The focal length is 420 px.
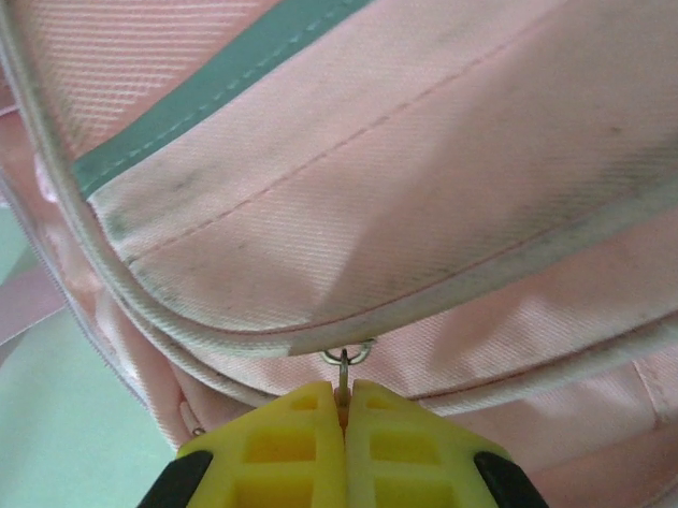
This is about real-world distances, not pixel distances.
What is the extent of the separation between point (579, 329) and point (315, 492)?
0.07 meters

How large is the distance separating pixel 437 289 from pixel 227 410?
6.6 centimetres

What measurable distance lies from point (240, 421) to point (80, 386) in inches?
6.82

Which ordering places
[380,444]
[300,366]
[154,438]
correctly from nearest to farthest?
[380,444], [300,366], [154,438]

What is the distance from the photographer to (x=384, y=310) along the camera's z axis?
0.292 feet

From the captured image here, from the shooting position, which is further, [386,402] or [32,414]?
[32,414]

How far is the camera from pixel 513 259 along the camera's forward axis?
85 millimetres

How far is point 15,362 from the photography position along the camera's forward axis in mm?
207

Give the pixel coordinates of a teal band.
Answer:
(211, 88)

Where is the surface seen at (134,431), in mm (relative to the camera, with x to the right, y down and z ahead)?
(-98, 85, 199)

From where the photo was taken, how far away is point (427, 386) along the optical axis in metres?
0.10

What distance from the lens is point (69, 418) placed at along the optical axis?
0.666 feet

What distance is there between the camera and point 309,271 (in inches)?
3.64

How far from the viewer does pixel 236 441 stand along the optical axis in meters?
0.07

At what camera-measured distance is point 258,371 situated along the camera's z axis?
3.97 inches

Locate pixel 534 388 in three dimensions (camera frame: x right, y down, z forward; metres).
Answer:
(0.044, 0.030, 0.094)

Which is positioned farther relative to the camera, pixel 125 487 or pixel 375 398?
pixel 125 487

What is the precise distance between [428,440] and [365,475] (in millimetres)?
16
